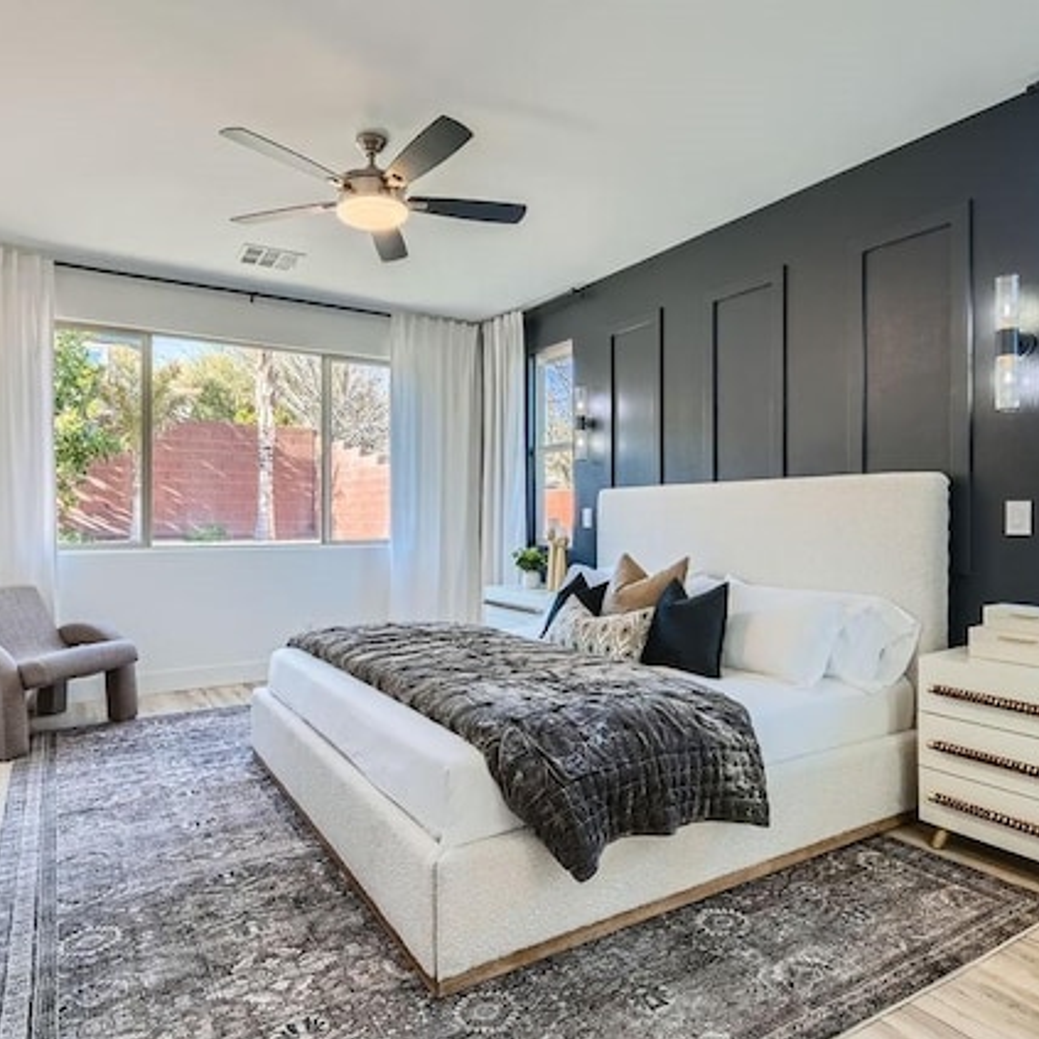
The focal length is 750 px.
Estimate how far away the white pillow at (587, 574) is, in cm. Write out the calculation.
Endpoints: (559, 582), (610, 582)
Real span ≈ 27.5 cm
Apparent span = 610 - 559 = 51 px
Depth = focal length * real span / apparent span = 750 * 27.5 / 51 = 404.4 cm
